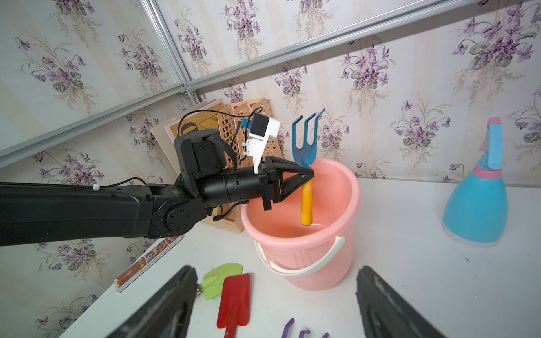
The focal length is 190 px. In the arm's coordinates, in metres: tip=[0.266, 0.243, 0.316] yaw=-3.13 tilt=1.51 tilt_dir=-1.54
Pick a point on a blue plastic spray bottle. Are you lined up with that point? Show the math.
Blue plastic spray bottle: at (476, 208)
Where the gripper would land if it went straight down: below the image
Offset right in the image: about 0.306 m
Offset up in the image: about 0.203 m
Image right, in the arm's axes = (cos(yaw), sin(yaw)) = (cos(-3.13), sin(-3.13)) = (-1.000, -0.012)
Image up, in the arm's axes = (-sin(yaw), cos(yaw)) = (0.012, -1.000)
Move = offset right * image right + offset up * image up = 0.306 * (-1.000, -0.012) + 0.203 * (0.012, -1.000) = (-0.304, -0.207) m
Target = tip + move = (0.266, 0.243) + (-0.304, -0.207) = (-0.038, 0.036) m
Distance to move = sqrt((-0.304)^2 + (-0.207)^2) = 0.368 m
Lined up (within 0.02 m)? 0.368 >= 0.02, so no
